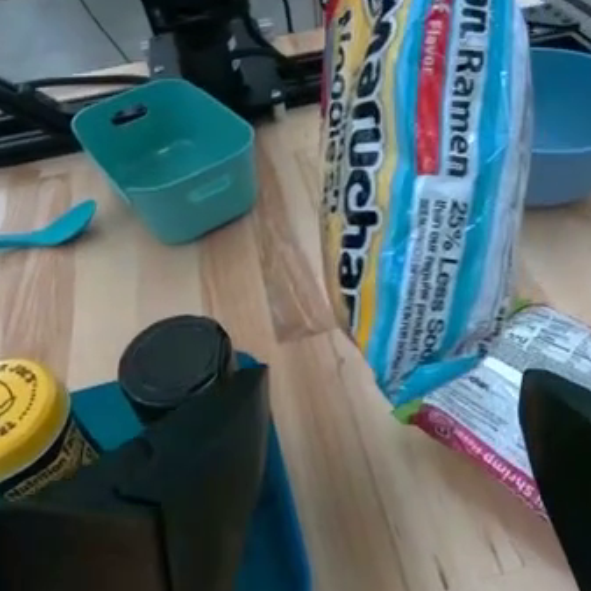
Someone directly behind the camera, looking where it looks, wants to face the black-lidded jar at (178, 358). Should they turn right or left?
left

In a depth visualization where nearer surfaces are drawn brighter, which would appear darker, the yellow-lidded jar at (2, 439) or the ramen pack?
the yellow-lidded jar

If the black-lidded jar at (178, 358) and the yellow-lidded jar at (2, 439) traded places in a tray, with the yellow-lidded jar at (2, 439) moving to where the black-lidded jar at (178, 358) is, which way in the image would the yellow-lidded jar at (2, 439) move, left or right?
right

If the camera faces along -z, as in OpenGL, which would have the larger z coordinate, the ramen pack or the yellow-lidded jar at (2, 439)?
the ramen pack

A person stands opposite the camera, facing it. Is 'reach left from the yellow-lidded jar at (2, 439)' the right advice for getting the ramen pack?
yes

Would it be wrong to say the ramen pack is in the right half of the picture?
no

